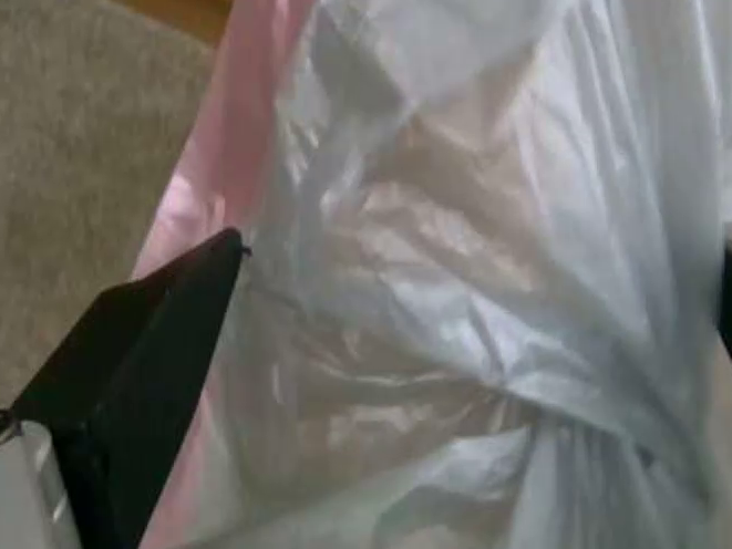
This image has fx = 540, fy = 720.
1. What's the distance from my viewpoint to point <75, 0>?
The range from the camera to point <75, 0> is 44.4 centimetres.
2. Distance of point <93, 55> from the lens?
In this image, the depth of point <93, 55> is roughly 43.4 centimetres.
3. From this vantage point, how far off is point <88, 211>?
Relative to the camera, point <88, 211> sits at a depth of 39.5 centimetres.
4. Give me the direct distance from point <29, 65> to point <93, 55>.
The actual distance between point <29, 65> and point <93, 55> is close to 4.3 centimetres.
5. What's the depth of point <29, 65> in this frame?
The camera sees point <29, 65> at a depth of 41.6 centimetres.
6. What's the range from the camera to point <22, 176>?
The z-distance from the camera to point <22, 176> is 39.0 centimetres.
